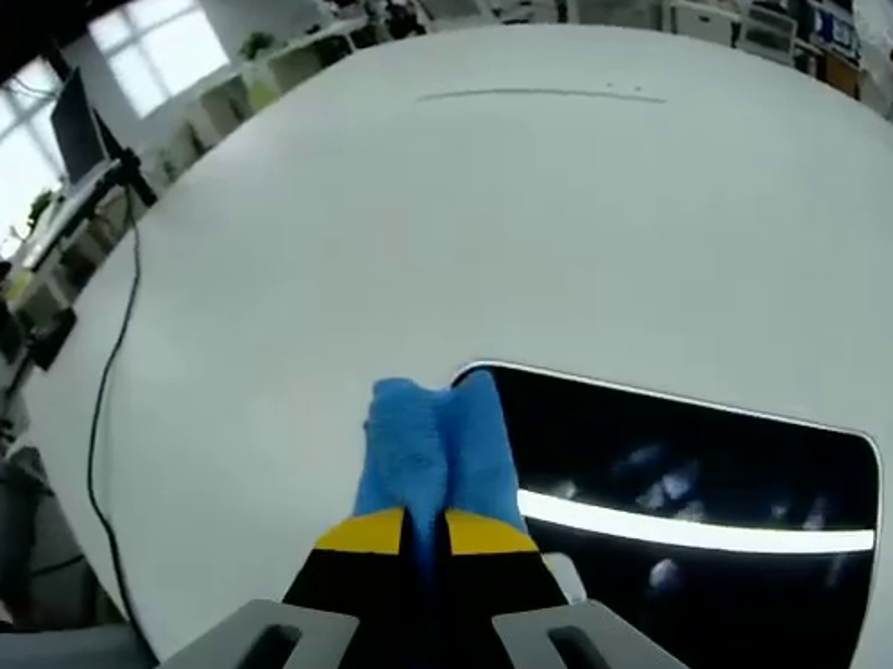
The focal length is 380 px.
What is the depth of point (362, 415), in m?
0.169
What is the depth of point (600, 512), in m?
0.112
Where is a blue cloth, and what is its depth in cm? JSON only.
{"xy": [439, 451], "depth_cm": 11.4}
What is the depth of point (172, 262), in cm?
34.3
